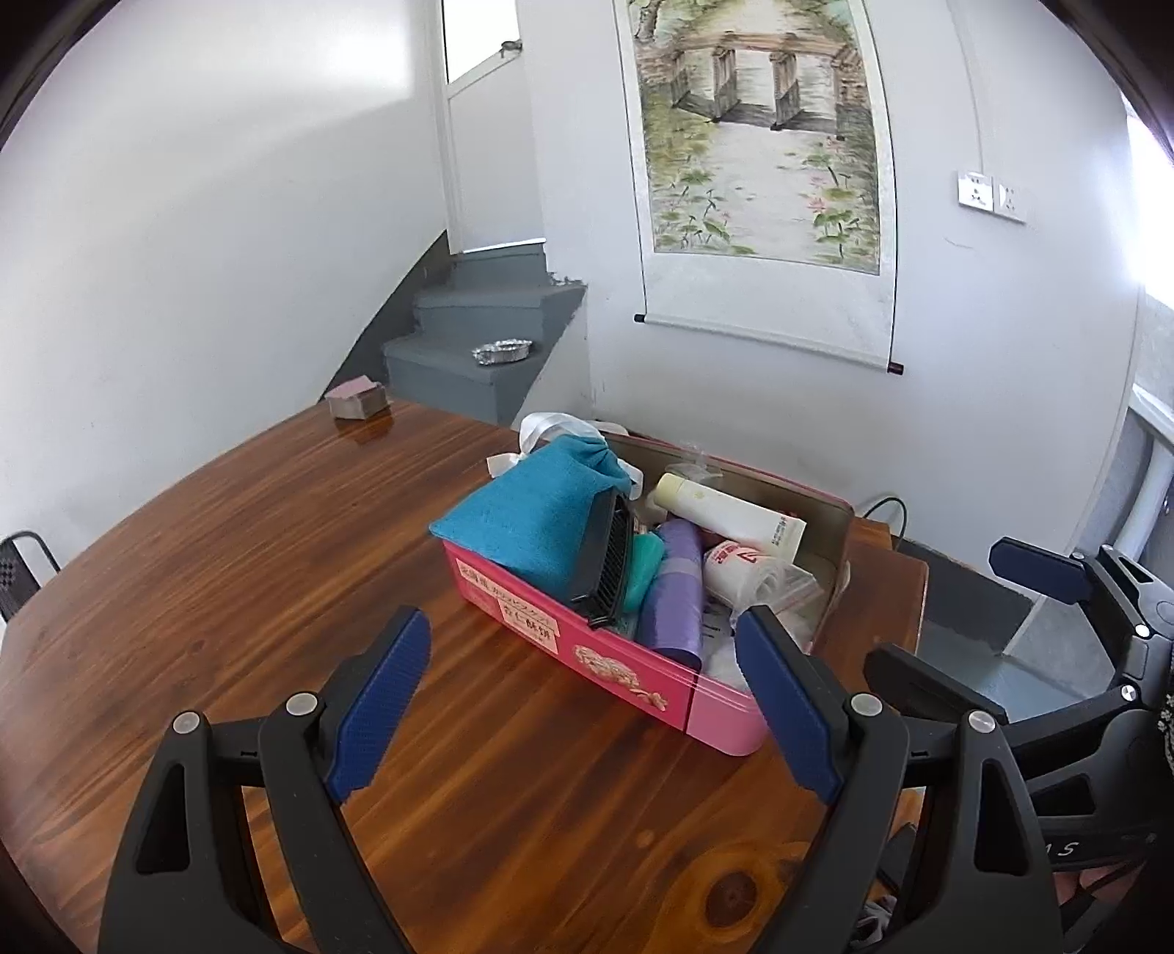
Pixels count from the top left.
1. Which edge should a side-to-side scan start from, left or right, if the teal cloth pouch is meant to come ahead of the white tube?
left
2. If someone named the wrong side of the white tube for the teal cloth pouch from the camera's view, which side would the error say: left or right?
right
